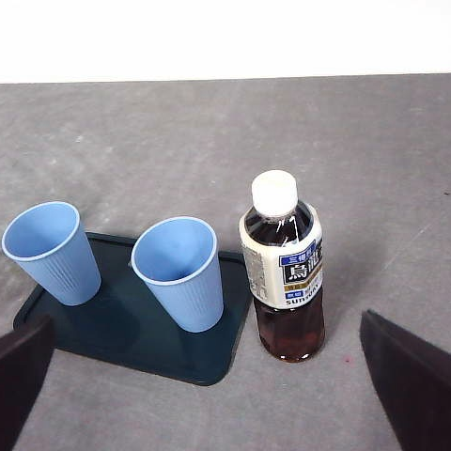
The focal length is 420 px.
Query: Suppose a straight sweep across the picture passes the blue cup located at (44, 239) and then the bottle located at (280, 229). Does it end on the left or right side?
[a] right
[b] left
Result: [a] right
Query: Suppose the blue cup is centered in the frame; which way should the camera turn to center the cap located at (273, 187) instead, left or right?
[a] right
[b] left
Result: [a] right
